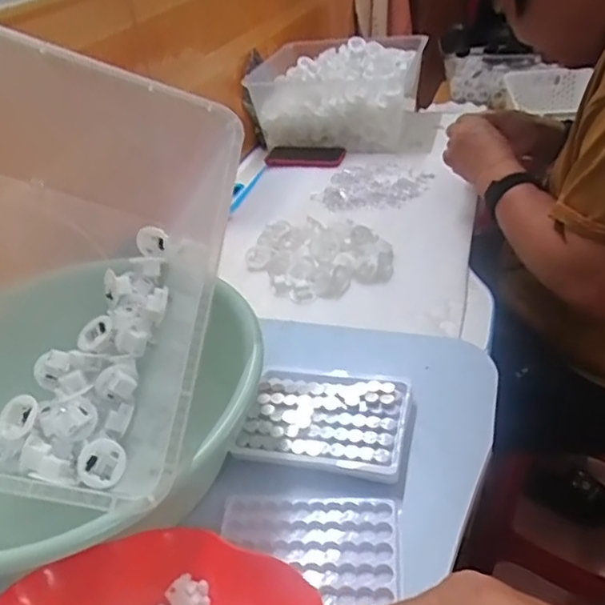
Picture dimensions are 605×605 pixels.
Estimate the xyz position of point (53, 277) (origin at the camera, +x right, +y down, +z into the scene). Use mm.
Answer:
(-206, -21, 504)

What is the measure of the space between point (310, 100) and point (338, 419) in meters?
0.699

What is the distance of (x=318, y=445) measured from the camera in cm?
46.2

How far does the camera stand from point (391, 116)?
1.010 m

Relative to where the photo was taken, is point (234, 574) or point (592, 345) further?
point (592, 345)

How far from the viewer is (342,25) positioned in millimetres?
1560

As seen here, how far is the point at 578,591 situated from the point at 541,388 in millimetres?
445

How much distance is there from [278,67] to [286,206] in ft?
1.254

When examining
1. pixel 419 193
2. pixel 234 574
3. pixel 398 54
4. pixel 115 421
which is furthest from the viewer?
pixel 398 54

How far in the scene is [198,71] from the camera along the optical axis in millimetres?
1098

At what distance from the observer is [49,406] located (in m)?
0.457

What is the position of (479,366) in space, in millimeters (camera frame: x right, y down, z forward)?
(151, 54, 520)

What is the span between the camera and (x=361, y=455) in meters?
0.451

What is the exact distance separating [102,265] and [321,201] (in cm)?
46.6

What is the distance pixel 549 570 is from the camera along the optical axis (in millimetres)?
975

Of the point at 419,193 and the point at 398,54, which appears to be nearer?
the point at 419,193

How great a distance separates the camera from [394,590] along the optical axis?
377mm

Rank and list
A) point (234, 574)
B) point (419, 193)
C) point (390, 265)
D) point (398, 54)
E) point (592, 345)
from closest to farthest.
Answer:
point (234, 574) < point (592, 345) < point (390, 265) < point (419, 193) < point (398, 54)

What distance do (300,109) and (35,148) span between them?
2.030ft

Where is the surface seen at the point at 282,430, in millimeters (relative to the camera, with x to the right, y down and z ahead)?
(-15, 100, 476)

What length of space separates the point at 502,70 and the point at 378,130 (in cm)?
63.1

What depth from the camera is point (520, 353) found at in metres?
0.729
